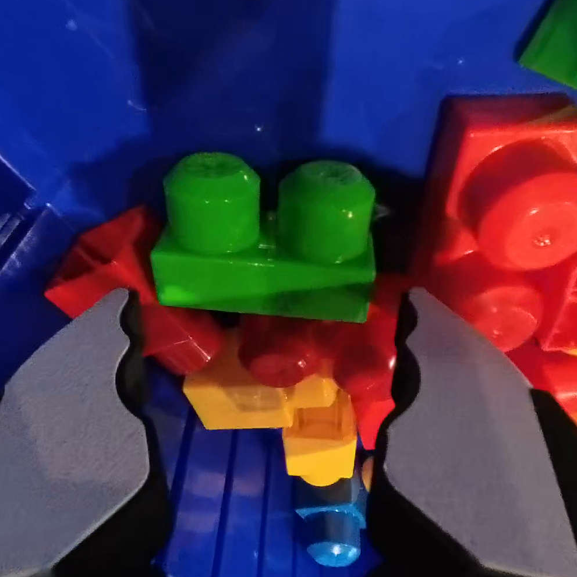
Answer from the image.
What's the distance to point x=296, y=79 from the camera position?
Answer: The camera is 129 millimetres from point x=296, y=79.
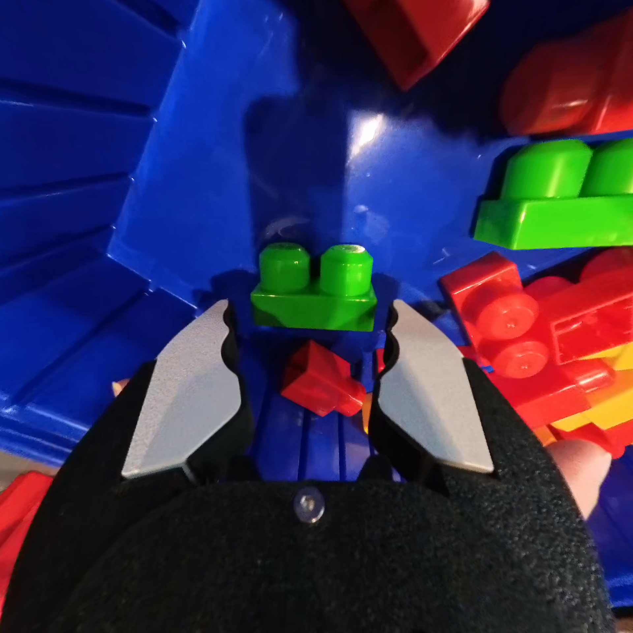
What's the distance to point x=328, y=173 from the camera position?
Answer: The camera is 130 millimetres from point x=328, y=173.
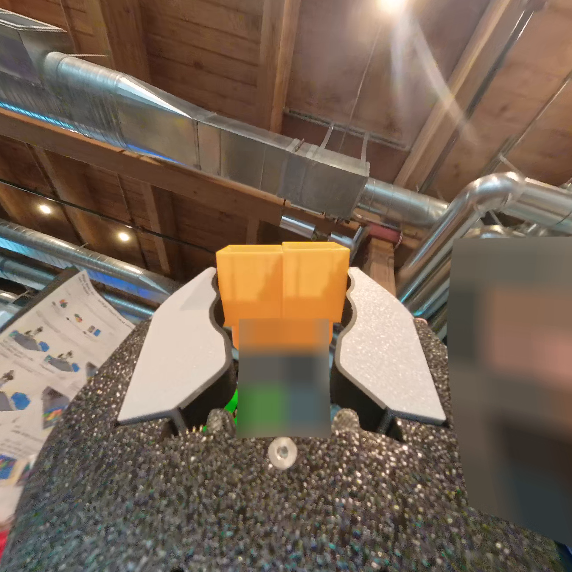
What's the distance to point x=414, y=562 from the camera position?
Answer: The camera is 37 millimetres from point x=414, y=562.
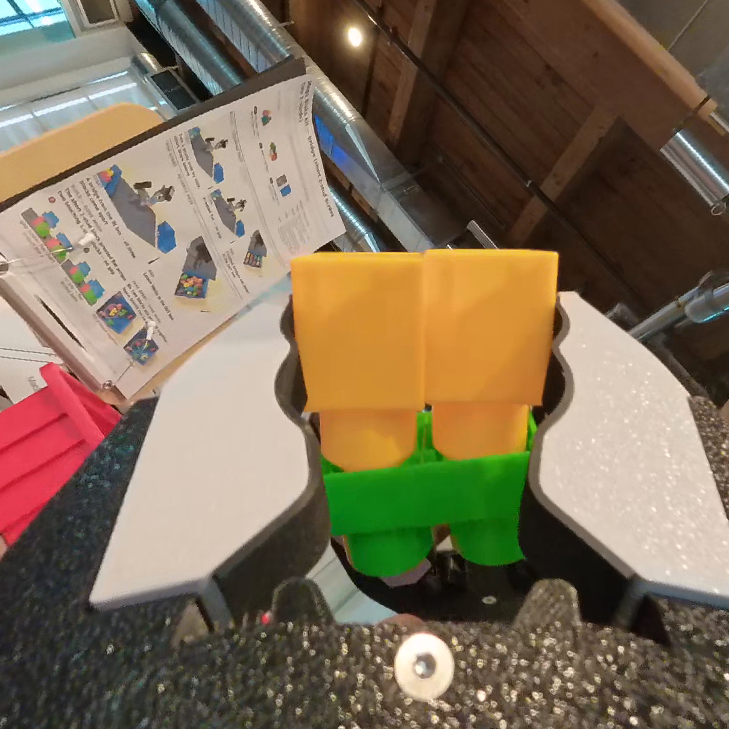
What's the distance to point x=650, y=588 from the camera position?
Answer: The camera is 58 millimetres from point x=650, y=588.
